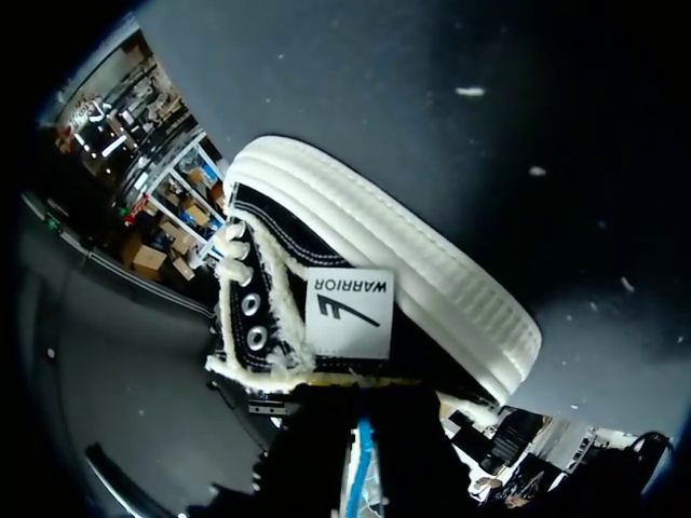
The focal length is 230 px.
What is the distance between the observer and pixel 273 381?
85 millimetres

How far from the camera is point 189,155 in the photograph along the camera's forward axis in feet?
5.391

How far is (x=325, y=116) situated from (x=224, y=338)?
0.111 m

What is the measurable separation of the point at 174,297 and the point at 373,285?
4.291 metres

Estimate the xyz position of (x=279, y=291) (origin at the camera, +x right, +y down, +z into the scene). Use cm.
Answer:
(-3.8, 0.8, 10.0)

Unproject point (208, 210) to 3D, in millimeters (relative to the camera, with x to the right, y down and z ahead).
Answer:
(-1891, -809, 2287)

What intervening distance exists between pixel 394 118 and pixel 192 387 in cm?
428.1

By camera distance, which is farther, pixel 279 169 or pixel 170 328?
pixel 170 328

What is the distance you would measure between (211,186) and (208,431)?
3.531 metres

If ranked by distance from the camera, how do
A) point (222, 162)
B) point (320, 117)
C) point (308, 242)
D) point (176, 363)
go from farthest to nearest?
point (176, 363), point (222, 162), point (308, 242), point (320, 117)

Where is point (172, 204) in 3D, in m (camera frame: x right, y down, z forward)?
(-2.212, -0.838, 1.878)

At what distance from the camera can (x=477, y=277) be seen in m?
0.082

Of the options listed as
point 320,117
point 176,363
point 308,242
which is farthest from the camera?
point 176,363

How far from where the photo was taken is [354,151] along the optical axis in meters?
0.083

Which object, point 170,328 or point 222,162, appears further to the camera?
point 170,328

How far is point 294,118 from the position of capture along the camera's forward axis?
88 mm

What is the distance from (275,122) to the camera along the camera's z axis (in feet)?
0.337

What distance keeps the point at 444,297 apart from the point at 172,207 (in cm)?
298.1

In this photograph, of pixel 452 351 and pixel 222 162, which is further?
pixel 222 162

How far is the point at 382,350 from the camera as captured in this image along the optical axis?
86 millimetres

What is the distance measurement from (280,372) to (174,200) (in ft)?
9.699

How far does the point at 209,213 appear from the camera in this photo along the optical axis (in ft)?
7.617

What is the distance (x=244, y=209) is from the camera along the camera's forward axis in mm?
116
